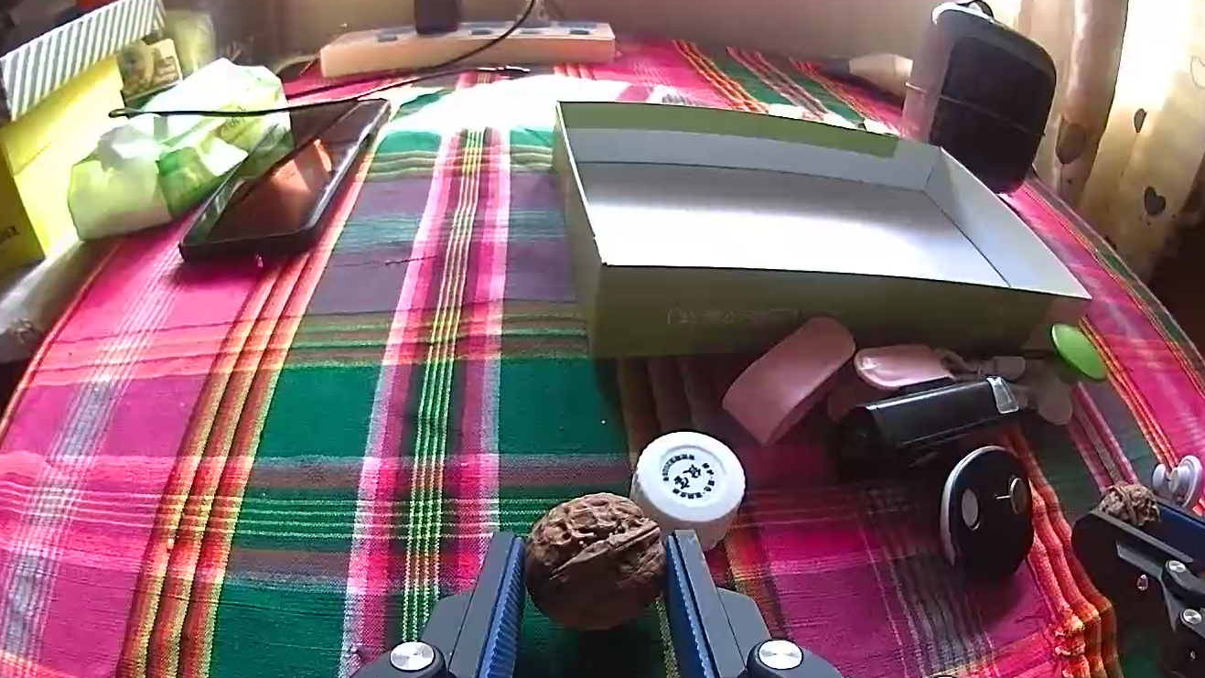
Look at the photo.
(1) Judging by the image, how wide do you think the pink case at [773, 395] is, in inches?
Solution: Something like 0.8 in.
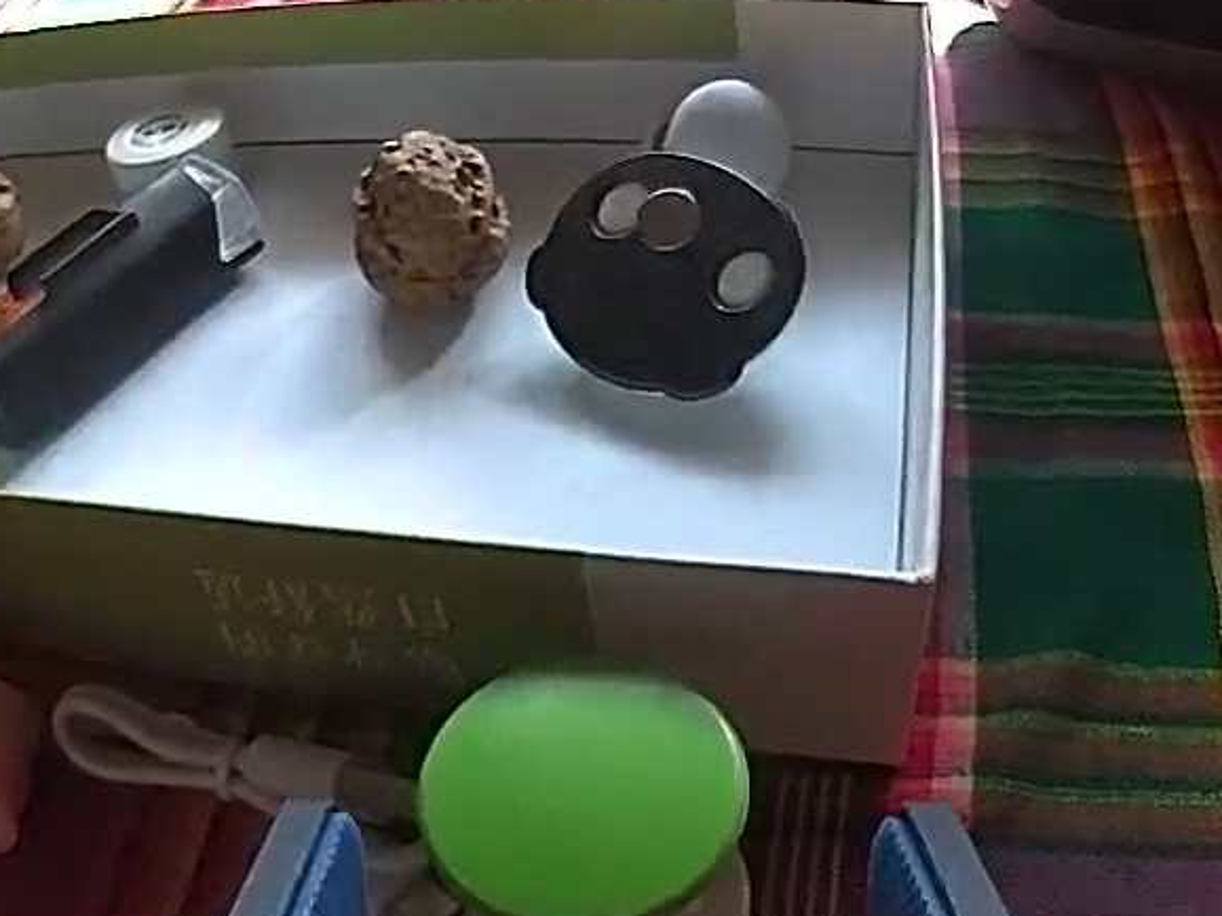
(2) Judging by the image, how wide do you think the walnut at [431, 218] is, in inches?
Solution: Something like 1.0 in.
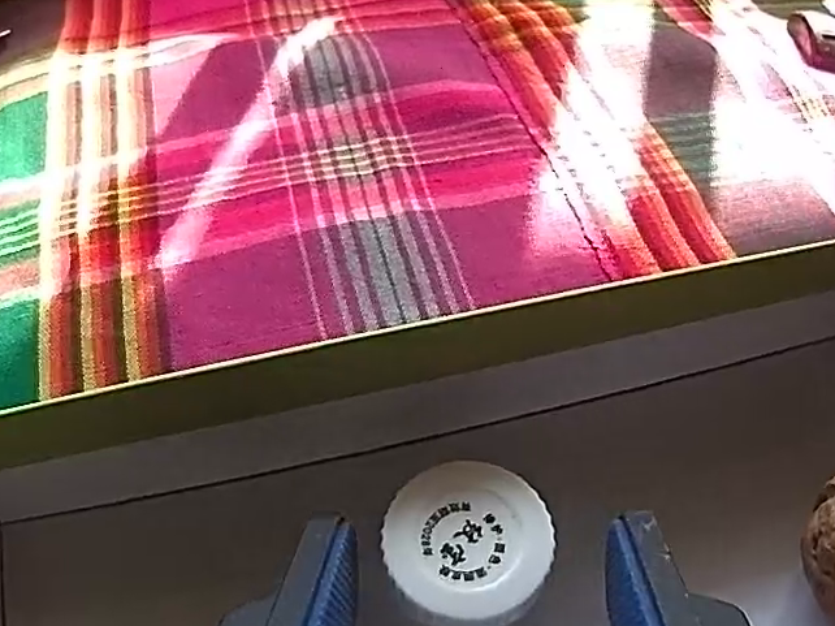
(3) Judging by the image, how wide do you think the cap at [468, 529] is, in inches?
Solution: Something like 1.0 in.
